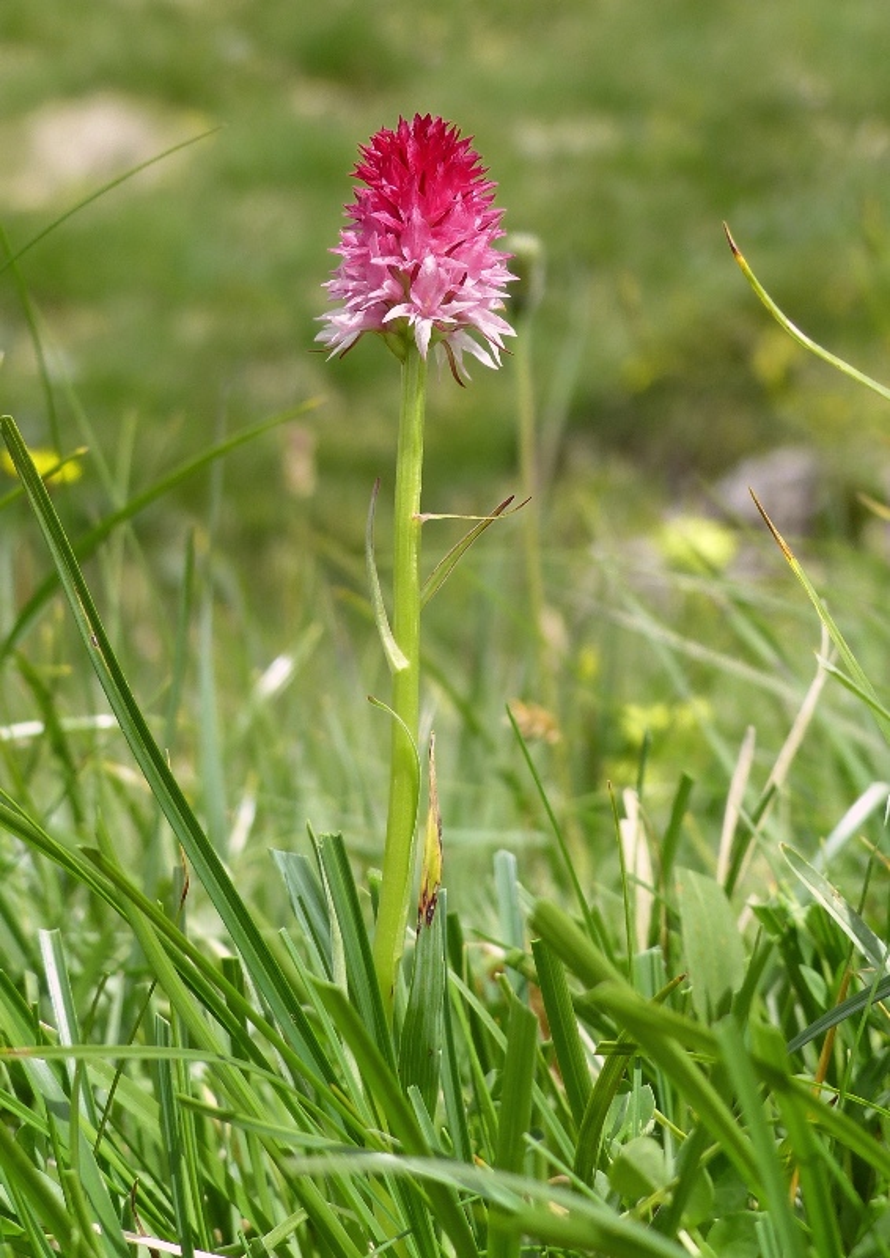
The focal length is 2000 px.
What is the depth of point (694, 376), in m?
1.582
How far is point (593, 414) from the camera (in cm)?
165.3
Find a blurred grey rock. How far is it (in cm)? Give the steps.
Location: (774, 489)
Opposite edges: (709, 497), (823, 481)
Apparent size = √((823 − 709)² + (497 − 481)²) = 115 px
Actual size ≈ 7.4 cm
Distance from the camera = focal length × actual size / apparent size = 2000 × 7.4 / 115 = 128.7 cm
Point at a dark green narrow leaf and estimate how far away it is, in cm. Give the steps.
Location: (356, 942)
Opposite edges: (327, 835), (392, 1068)
Apparent size = √((392 − 327)² + (1068 − 835)²) = 242 px
Actual size ≈ 3.2 cm
Distance from the camera = focal length × actual size / apparent size = 2000 × 3.2 / 242 = 26.4 cm
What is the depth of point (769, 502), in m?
1.257
